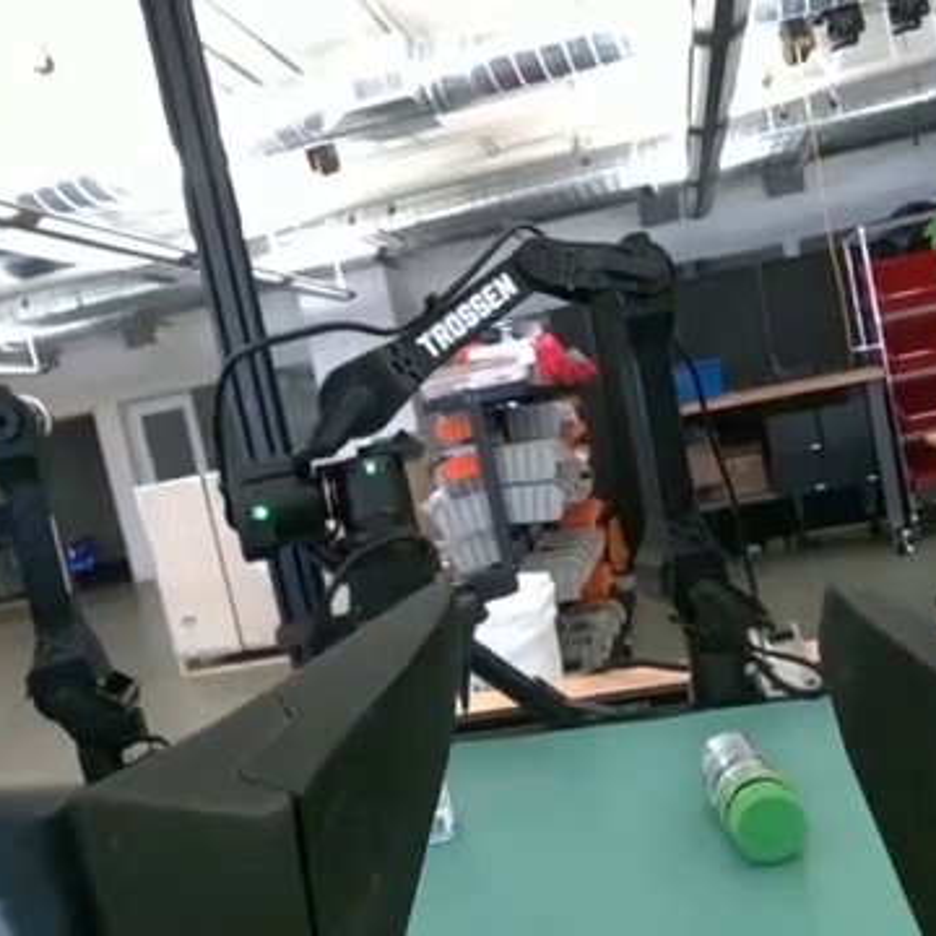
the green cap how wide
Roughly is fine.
around 4 cm
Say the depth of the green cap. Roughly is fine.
around 50 cm
